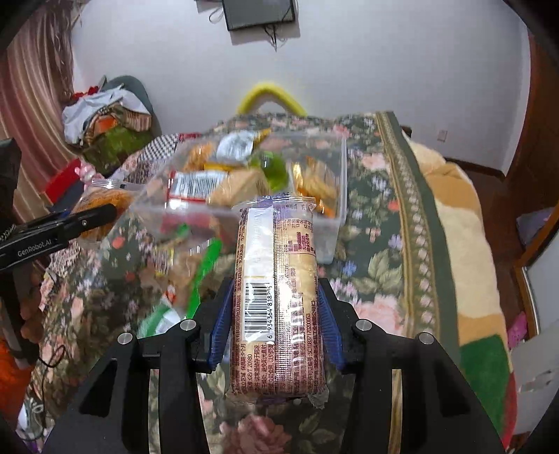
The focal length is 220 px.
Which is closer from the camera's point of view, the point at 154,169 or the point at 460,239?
the point at 460,239

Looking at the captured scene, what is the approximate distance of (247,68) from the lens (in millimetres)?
1077

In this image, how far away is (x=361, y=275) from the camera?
20.2cm

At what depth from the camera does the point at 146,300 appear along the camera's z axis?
0.689ft

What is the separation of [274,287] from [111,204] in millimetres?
171

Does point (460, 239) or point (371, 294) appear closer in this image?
point (371, 294)

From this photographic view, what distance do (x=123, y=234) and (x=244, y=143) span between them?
261 millimetres

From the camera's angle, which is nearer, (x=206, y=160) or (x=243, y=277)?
(x=243, y=277)

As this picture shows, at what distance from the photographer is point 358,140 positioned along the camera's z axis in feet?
1.394

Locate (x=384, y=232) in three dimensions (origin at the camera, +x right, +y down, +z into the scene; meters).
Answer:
(0.123, 0.006, 0.232)

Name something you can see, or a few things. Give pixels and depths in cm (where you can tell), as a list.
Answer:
- biscuit sleeve (278, 297): 9.7 cm
- clear bin (341, 196)

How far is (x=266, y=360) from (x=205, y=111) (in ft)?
5.233

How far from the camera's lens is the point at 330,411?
11.7 cm

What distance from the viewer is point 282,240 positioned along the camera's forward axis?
11.7 cm

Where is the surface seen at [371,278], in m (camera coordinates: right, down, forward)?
(0.091, 0.050, 0.197)

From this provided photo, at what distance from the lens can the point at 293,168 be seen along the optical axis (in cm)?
27.8

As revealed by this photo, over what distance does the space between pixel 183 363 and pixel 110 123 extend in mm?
1637

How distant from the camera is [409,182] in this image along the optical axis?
28.3 cm
